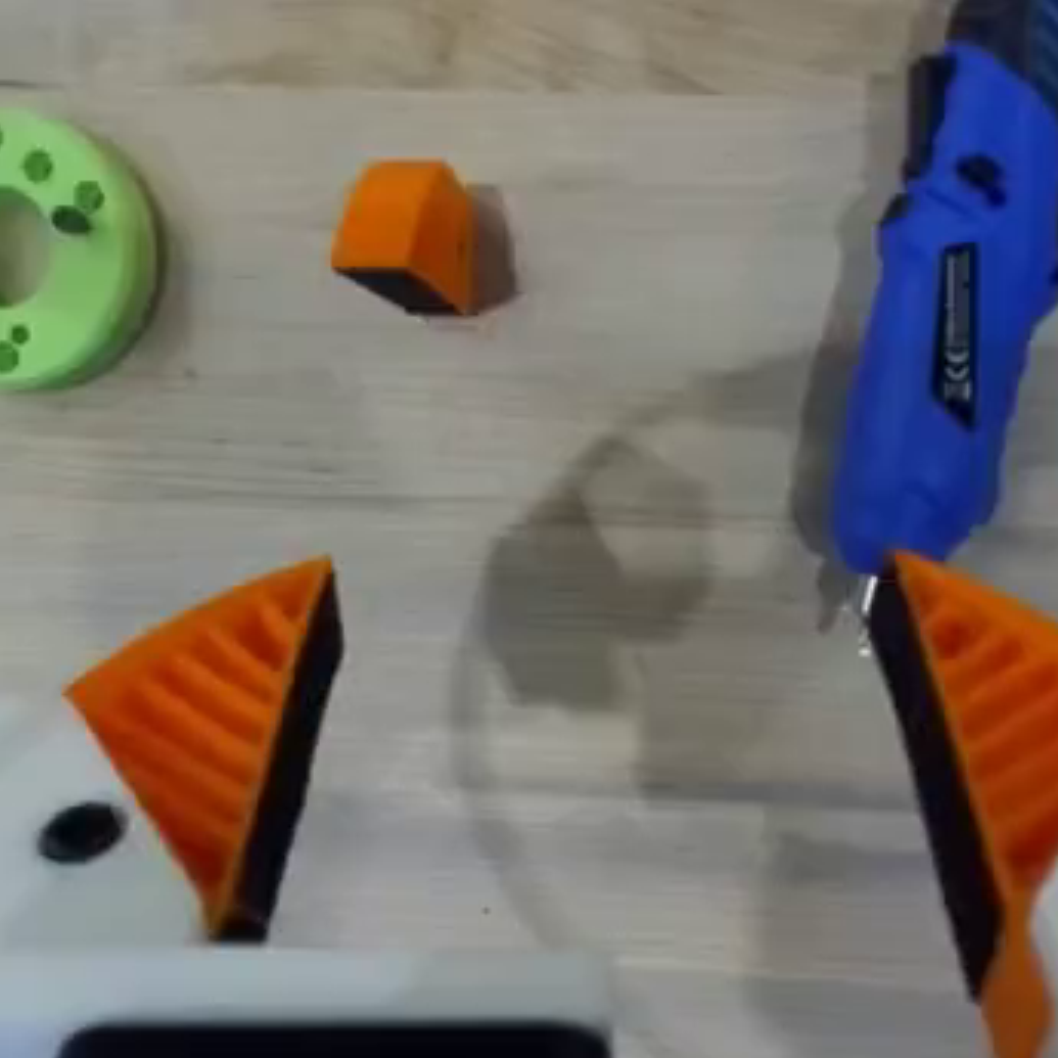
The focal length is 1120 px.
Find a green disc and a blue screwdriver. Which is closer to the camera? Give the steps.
Green disc: at (1, 154), depth ≈ 34.9 cm
Blue screwdriver: at (1010, 90), depth ≈ 30.7 cm
Comparison: 30.7 < 34.9
Closer: blue screwdriver
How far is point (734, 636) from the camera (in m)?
0.359
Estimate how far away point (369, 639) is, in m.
0.370
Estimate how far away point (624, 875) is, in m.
0.367
